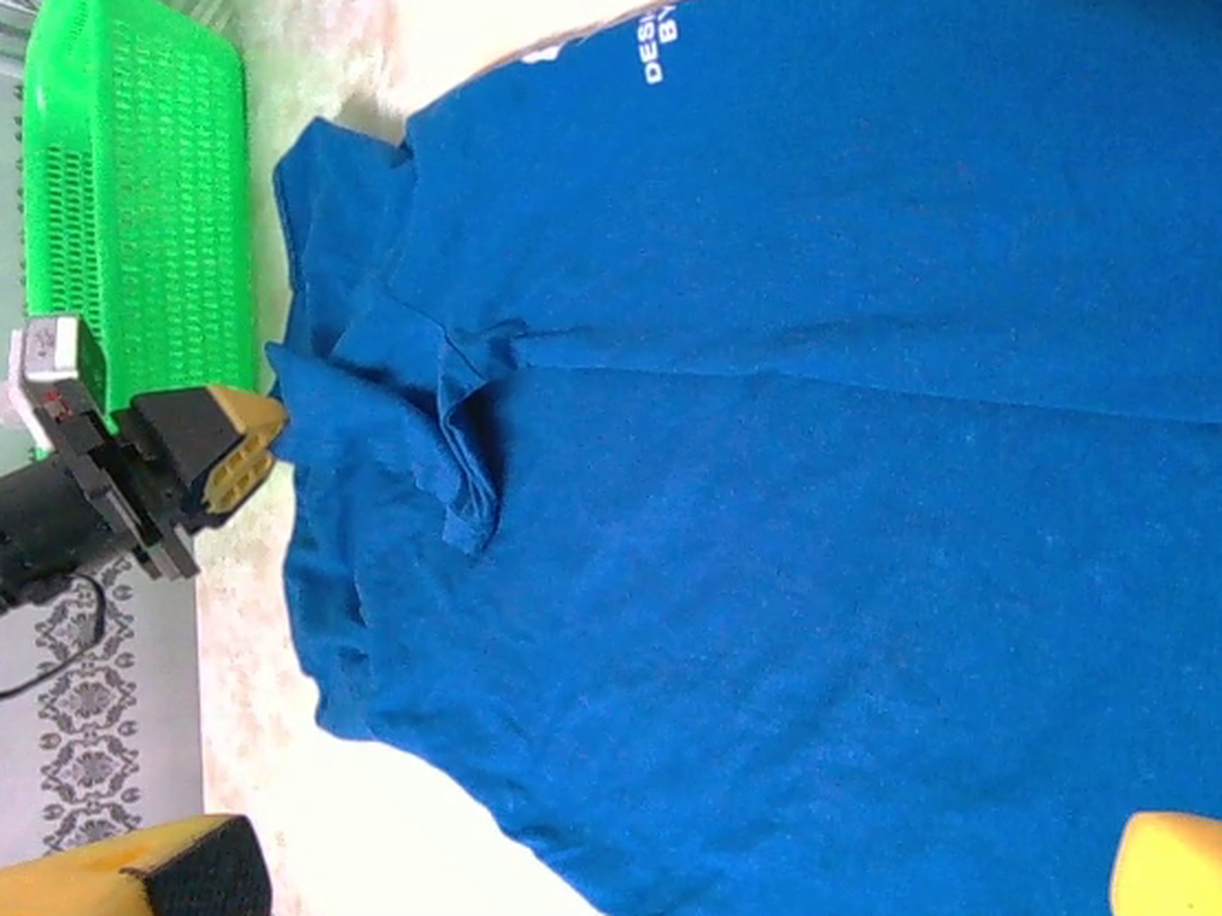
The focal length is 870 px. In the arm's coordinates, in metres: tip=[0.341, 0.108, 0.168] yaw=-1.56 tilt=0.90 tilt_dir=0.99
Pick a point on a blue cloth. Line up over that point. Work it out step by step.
Blue cloth: pixel (833, 443)
Spot straight below the gripper: (1167, 681)
Gap right in the picture ≈ -0.091 m
Gap up in the picture ≈ 0.061 m
Picture right, in the arm's axes = (cos(yaw), sin(yaw)) = (cos(-1.56), sin(-1.56)) = (0.011, -1.000)
Picture up, in the arm's axes = (-sin(yaw), cos(yaw)) = (1.000, 0.011)
Move = gap right · picture right + gap up · picture up = -0.091 · (0.011, -1.000) + 0.061 · (1.000, 0.011) = (0.060, 0.092) m
Target = tip + move = (0.341, 0.108) + (0.060, 0.092) = (0.401, 0.200) m
Length of the move = √(0.060² + 0.092²) = 0.110 m
Lined up before the move (within 0.02 m)? 0.110 ≥ 0.02, so no
